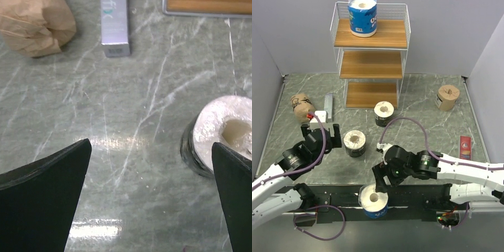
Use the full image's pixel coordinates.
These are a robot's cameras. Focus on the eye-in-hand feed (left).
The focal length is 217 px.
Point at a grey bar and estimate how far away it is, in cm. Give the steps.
Position in the image: (116, 20)
Endpoints: (101, 22), (128, 21)
Apparent size = √((128 − 101)² + (22 − 21)²) = 27 px
True size ≈ 4.3 cm
Distance = focal length × true size ÷ apparent size = 217 × 4.3 ÷ 27 = 34.6 cm
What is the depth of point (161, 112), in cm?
35.7
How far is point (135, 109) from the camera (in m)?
0.357
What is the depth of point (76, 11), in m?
0.398
